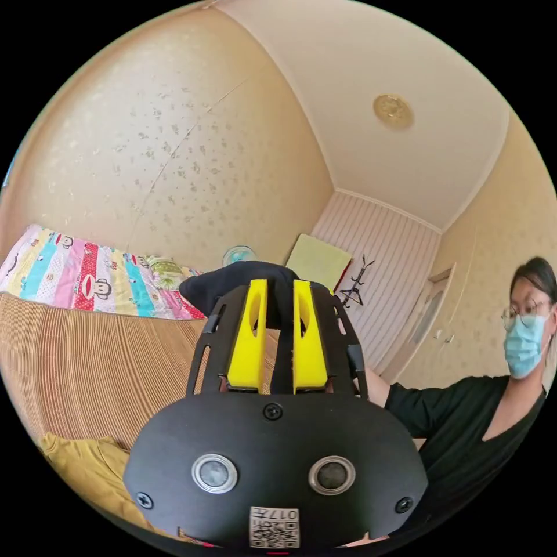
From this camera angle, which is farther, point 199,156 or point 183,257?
point 183,257

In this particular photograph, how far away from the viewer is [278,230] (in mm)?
2578

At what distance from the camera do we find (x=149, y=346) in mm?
556

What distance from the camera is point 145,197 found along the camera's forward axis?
0.969 meters

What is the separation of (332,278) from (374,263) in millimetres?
903

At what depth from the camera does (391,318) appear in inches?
102.29

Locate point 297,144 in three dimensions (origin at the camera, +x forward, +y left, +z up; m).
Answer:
(1.866, -0.227, 2.036)

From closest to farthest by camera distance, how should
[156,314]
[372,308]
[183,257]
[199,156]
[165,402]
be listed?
[165,402] → [156,314] → [199,156] → [183,257] → [372,308]

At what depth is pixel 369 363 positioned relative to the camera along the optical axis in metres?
2.615

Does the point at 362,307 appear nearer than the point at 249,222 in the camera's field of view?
No

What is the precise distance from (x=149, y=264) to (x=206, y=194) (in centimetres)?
87.0

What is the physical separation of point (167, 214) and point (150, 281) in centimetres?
66.8

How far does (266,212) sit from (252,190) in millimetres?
421

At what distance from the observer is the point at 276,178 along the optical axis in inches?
78.10

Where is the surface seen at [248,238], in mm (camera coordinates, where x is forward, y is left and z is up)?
(2188, 467, 643)

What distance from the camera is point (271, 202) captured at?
214.7 cm

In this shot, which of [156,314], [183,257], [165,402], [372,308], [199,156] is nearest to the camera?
[165,402]

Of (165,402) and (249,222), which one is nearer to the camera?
(165,402)

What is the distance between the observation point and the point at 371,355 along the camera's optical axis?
2.680 m

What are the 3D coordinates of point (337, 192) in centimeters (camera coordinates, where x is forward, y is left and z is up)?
(321.0, -123.1, 206.1)

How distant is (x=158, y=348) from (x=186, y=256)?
1.264 metres

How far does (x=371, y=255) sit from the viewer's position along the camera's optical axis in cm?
282.8

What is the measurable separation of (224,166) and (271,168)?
0.694 meters
